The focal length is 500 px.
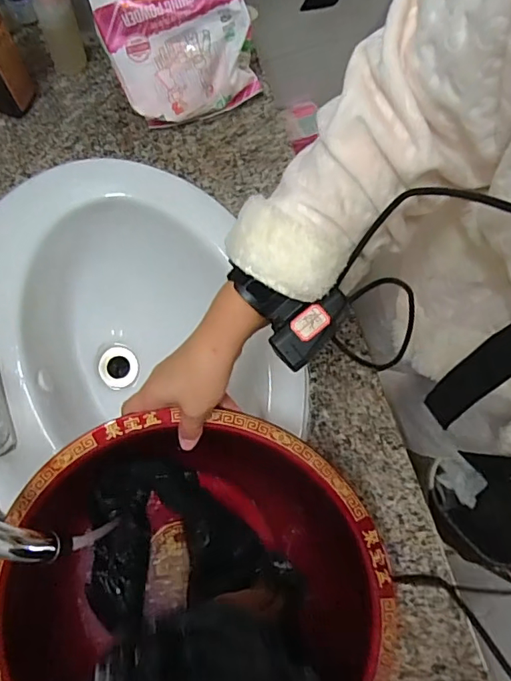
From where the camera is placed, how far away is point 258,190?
68.3 cm

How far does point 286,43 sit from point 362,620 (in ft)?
3.62

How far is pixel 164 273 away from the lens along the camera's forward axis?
71.2cm

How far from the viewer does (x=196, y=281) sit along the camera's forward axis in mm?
723

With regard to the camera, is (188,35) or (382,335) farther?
(382,335)

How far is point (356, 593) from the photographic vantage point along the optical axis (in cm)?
58.7

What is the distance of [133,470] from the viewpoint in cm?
55.1

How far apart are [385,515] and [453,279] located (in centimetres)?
30.9

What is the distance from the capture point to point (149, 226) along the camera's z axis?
2.205 feet

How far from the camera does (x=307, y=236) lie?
1.245ft

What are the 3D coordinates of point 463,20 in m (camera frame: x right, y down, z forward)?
(0.107, -0.168, 0.273)

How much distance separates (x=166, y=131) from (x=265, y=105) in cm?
14.2

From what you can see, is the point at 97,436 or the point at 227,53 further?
the point at 227,53

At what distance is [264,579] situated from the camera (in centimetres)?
57.3

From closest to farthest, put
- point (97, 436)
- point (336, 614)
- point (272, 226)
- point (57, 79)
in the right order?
point (272, 226) < point (97, 436) < point (336, 614) < point (57, 79)

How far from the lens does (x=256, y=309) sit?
413 mm

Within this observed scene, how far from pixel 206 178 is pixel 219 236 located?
0.08 metres

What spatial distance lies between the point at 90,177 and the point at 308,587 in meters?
0.57

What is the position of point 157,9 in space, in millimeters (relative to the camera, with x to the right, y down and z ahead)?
(-114, -387, 558)

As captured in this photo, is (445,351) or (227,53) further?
(227,53)

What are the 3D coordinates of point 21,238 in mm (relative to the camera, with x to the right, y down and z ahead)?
(-316, -137, 635)

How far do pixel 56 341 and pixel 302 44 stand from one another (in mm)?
889

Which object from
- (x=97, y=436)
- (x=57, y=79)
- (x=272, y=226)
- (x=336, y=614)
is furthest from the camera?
(x=57, y=79)
